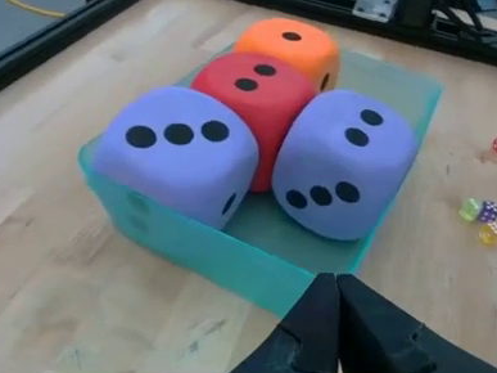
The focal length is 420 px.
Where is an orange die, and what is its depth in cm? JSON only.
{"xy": [283, 37], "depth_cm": 33.8}
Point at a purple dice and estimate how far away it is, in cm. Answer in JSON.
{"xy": [177, 148], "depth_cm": 24.1}
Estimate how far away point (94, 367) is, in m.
0.234
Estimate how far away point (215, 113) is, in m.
0.261
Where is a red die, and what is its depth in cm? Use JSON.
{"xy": [251, 81], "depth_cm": 28.1}
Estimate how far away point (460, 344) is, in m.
0.274
